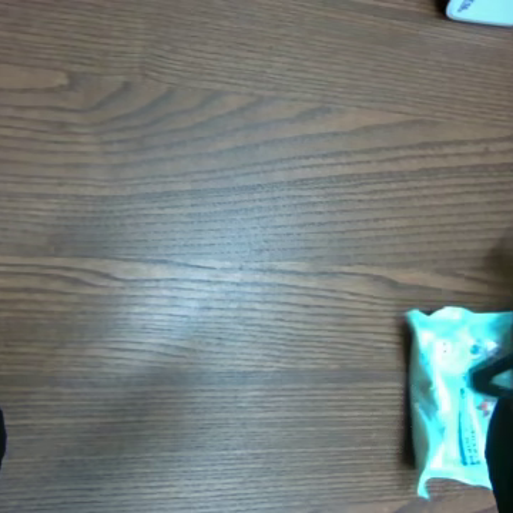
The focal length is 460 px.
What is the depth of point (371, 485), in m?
0.316
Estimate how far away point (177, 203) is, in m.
0.307
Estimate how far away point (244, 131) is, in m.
0.324
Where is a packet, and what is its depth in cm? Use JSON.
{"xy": [459, 335], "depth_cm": 33.4}
